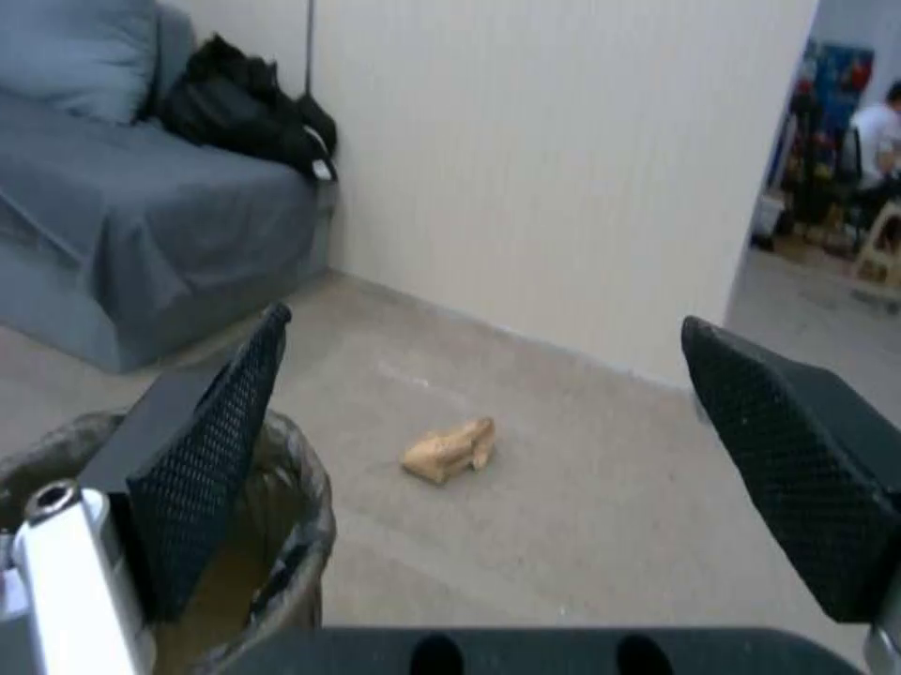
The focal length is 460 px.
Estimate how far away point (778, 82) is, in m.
1.131
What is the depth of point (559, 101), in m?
1.274
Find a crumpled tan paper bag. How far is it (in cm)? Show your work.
Location: (450, 448)
Opposite edges: (403, 469), (493, 440)
Size in pixels = √((493 − 403)² + (469 − 440)²) = 95 px
Physical size ≈ 18.6 cm
Depth = focal length × physical size / size in pixels = 460 × 18.6 / 95 = 90.1 cm
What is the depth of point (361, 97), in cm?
142.1
